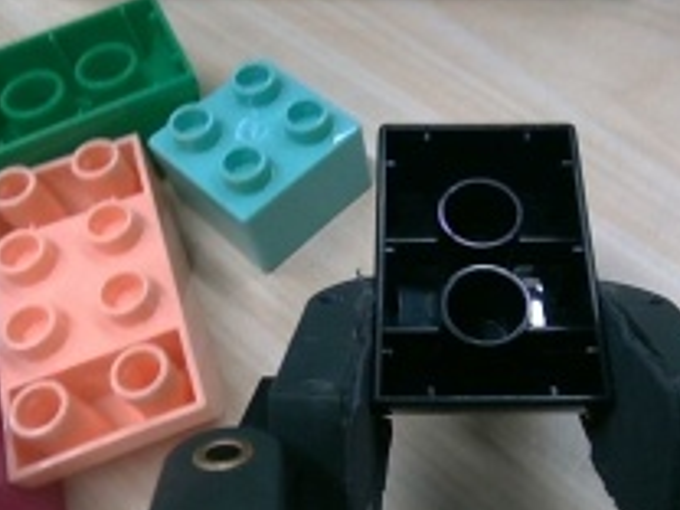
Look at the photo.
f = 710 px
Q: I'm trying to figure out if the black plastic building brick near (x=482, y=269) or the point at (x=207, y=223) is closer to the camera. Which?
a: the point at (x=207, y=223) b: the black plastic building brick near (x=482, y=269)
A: b
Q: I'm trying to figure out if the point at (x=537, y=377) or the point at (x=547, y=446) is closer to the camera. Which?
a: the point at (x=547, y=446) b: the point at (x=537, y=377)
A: b
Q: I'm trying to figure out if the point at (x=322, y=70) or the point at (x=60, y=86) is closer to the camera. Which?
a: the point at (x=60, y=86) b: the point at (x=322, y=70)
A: a
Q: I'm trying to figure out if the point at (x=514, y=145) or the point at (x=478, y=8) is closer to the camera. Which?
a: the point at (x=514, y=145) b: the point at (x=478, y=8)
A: a
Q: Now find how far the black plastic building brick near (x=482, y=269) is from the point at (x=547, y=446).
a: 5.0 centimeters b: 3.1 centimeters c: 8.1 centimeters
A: a
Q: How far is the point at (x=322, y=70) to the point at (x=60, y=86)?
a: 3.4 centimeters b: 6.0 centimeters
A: b
